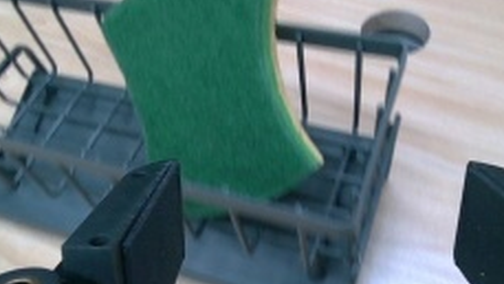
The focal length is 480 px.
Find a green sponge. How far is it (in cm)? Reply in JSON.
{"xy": [190, 29], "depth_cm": 19.5}
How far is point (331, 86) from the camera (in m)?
0.329
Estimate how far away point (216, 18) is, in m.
0.192
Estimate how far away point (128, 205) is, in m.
0.083
